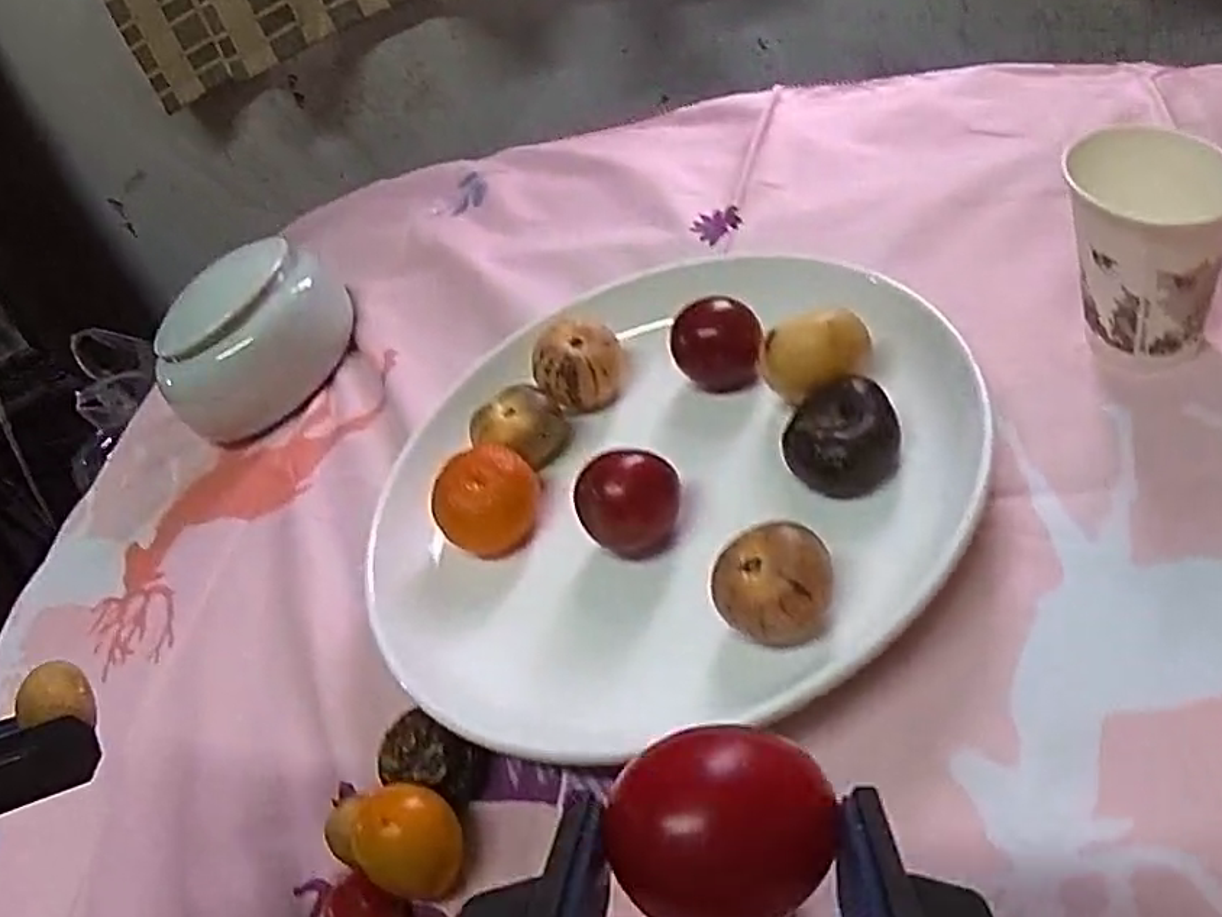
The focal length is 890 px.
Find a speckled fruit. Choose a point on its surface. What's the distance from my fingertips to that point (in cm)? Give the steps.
Where the fingertips would meet: at (737, 838), depth ~ 12.9 cm
Speckled fruit: at (776, 577), depth ~ 28.6 cm
Ahead = object depth - fingertip depth = 28.6 - 12.9 = 15.7 cm
Right of the fingertips ~ 1.4 cm
Down from the fingertips ~ -4.1 cm
Straight-line distance = sqrt(ahead**2 + right**2 + down**2) = sqrt(15.7**2 + 1.4**2 + (-4.1)**2) = 16.3 cm
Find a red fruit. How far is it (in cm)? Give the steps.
Pixel: (631, 491)
Opposite edges: (626, 449), (626, 558)
Size in pixels = 558 - 449 = 109 px
Real size ~ 4.1 cm
Distance from the camera = focal length * real size / size in pixels = 890 * 4.1 / 109 = 33.5 cm
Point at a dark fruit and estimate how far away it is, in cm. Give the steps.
Pixel: (840, 439)
Opposite edges: (794, 472), (892, 407)
Size in pixels = sqrt((892 - 794)**2 + (472 - 407)**2) = 118 px
Real size ~ 4.5 cm
Distance from the camera = focal length * real size / size in pixels = 890 * 4.5 / 118 = 33.9 cm
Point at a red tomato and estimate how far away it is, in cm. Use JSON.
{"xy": [720, 825], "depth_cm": 11.6}
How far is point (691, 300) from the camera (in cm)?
41.5
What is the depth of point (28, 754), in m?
0.17
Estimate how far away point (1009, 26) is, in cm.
84.2
